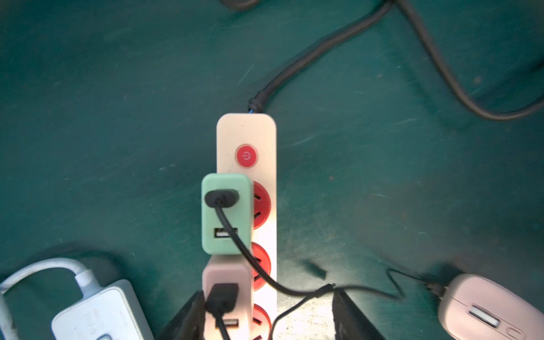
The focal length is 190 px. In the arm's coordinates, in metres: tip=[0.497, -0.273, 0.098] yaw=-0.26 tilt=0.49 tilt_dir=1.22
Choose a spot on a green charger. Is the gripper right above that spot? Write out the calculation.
Green charger: pixel (227, 213)
Going straight down, the gripper lands at: (265, 256)
Error right in the picture ≈ -0.020 m
Error up in the picture ≈ 0.037 m
Picture right, in the arm's axes = (cos(yaw), sin(yaw)) = (cos(-0.26), sin(-0.26)) = (0.966, -0.257)
Picture up, in the arm's axes = (-sin(yaw), cos(yaw)) = (0.257, 0.966)
Move = error right × picture right + error up × picture up = -0.020 × (0.966, -0.257) + 0.037 × (0.257, 0.966) = (-0.010, 0.041) m
Target = tip + move = (0.497, -0.273) + (-0.010, 0.041) = (0.487, -0.232) m
Length of the move = √((-0.010)² + 0.041²) = 0.042 m
Lined up (within 0.02 m)? 0.042 ≥ 0.02, so no
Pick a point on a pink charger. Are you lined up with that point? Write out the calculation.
Pink charger: pixel (227, 274)
Going straight down, the gripper lands at: (265, 256)
Error right in the picture ≈ -0.021 m
Error up in the picture ≈ 0.008 m, after correcting for the viewing angle (in raw pixels, the point is below the landing spot)
Picture right, in the arm's axes = (cos(yaw), sin(yaw)) = (cos(-0.26), sin(-0.26)) = (0.966, -0.257)
Picture up, in the arm's axes = (-sin(yaw), cos(yaw)) = (0.257, 0.966)
Move = error right × picture right + error up × picture up = -0.021 × (0.966, -0.257) + 0.008 × (0.257, 0.966) = (-0.018, 0.013) m
Target = tip + move = (0.497, -0.273) + (-0.018, 0.013) = (0.479, -0.260) m
Length of the move = √((-0.018)² + 0.013²) = 0.022 m
Lined up (within 0.02 m)? 0.022 ≥ 0.02, so no
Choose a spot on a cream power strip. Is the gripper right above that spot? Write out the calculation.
Cream power strip: pixel (247, 132)
Going straight down, the gripper lands at: (265, 256)
Error right in the picture ≈ -0.013 m
Error up in the picture ≈ 0.089 m
Picture right, in the arm's axes = (cos(yaw), sin(yaw)) = (cos(-0.26), sin(-0.26)) = (0.966, -0.257)
Picture up, in the arm's axes = (-sin(yaw), cos(yaw)) = (0.257, 0.966)
Move = error right × picture right + error up × picture up = -0.013 × (0.966, -0.257) + 0.089 × (0.257, 0.966) = (0.010, 0.089) m
Target = tip + move = (0.497, -0.273) + (0.010, 0.089) = (0.507, -0.184) m
Length of the move = √(0.010² + 0.089²) = 0.090 m
Lined up (within 0.02 m)? 0.090 ≥ 0.02, so no
